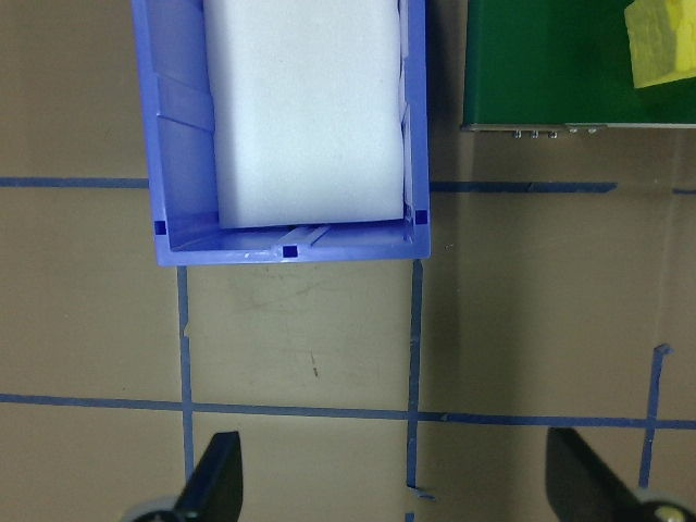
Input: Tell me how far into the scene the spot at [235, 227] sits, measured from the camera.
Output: 46.2cm.
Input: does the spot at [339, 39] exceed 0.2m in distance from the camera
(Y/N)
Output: Y.
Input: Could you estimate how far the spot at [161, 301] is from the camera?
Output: I'd estimate 52.1cm.
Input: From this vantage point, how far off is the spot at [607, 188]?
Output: Close to 47.0cm.
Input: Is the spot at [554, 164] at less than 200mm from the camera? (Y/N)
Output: N.
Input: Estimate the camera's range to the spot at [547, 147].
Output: I'd say 46.8cm.
